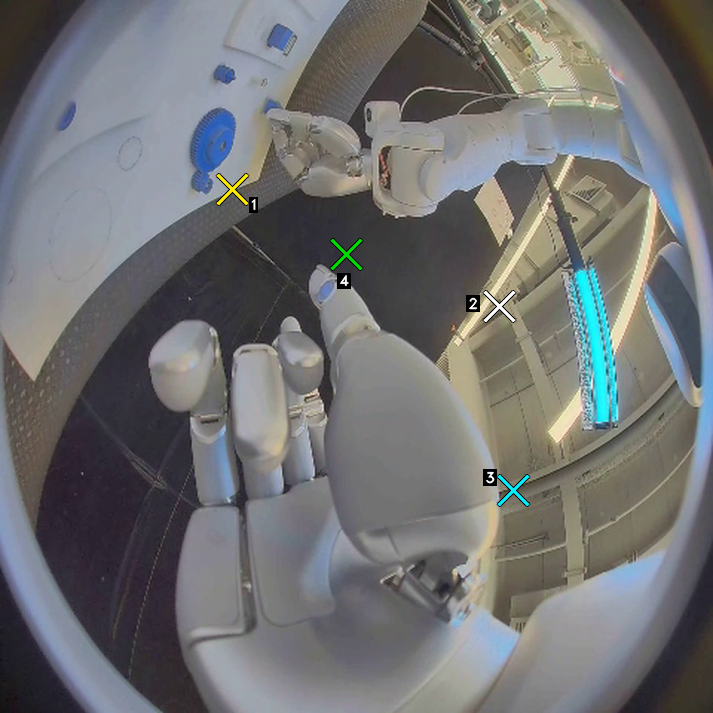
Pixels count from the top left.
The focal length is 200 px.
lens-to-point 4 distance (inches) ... 37.8
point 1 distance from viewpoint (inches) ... 9.5
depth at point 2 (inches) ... 105.6
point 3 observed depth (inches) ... 51.3
